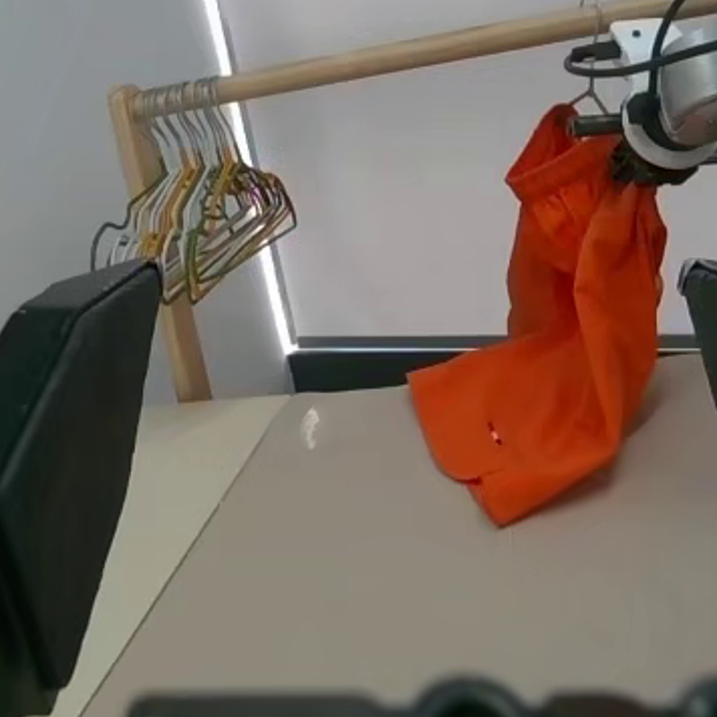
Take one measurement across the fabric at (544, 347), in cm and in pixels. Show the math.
True size ≈ 25.1 cm
Endpoints: (473, 495), (624, 186)
Apparent size = √((624 - 473)² + (495 - 186)²) = 344 px
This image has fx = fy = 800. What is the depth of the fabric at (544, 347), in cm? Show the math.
Distance from the camera = focal length · true size / apparent size = 800 · 25.1 / 344 = 58.4 cm
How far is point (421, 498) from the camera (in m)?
0.578
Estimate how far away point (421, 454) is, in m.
0.640
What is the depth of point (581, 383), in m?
0.647
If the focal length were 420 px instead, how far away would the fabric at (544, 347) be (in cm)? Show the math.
Distance from the camera = focal length · true size / apparent size = 420 · 25.1 / 344 = 30.6 cm
